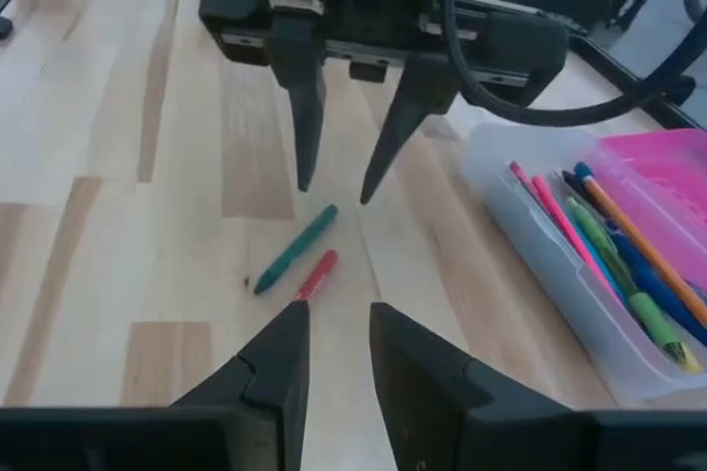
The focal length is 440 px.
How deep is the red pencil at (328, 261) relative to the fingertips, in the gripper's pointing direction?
roughly 13.8 cm

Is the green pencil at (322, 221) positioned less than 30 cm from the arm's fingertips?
yep

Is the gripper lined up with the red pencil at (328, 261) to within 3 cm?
nope

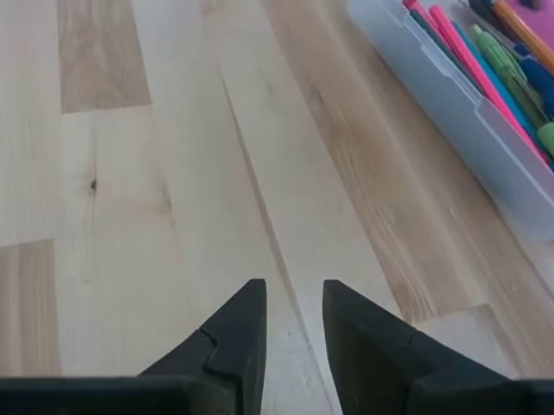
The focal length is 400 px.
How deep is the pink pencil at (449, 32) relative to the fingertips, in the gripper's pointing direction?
roughly 19.4 cm

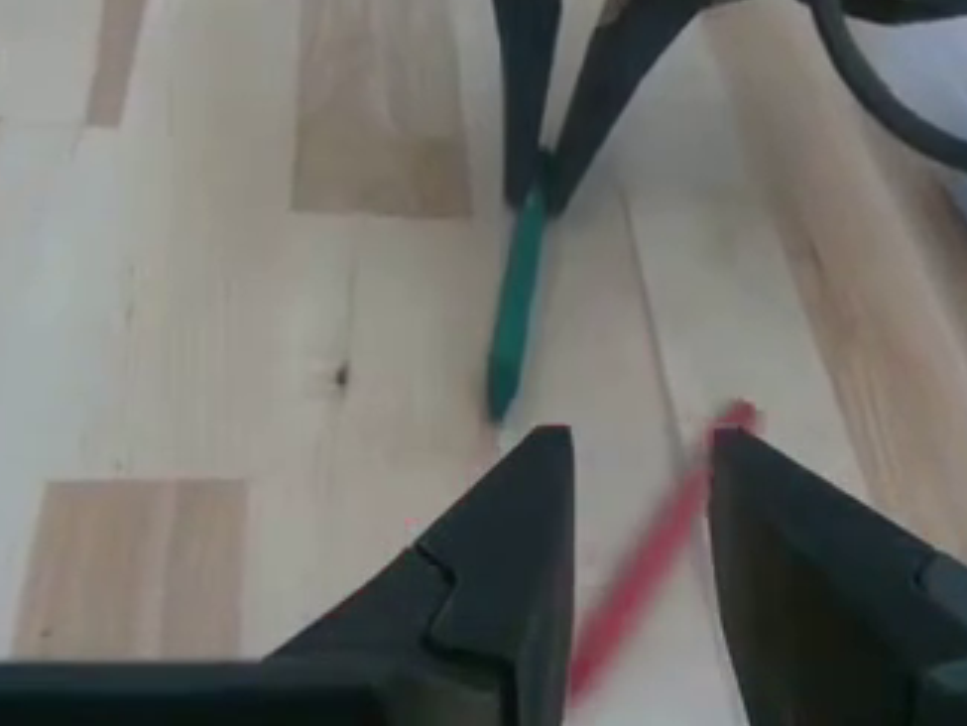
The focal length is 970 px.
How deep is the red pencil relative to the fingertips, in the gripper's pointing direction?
roughly 6.4 cm

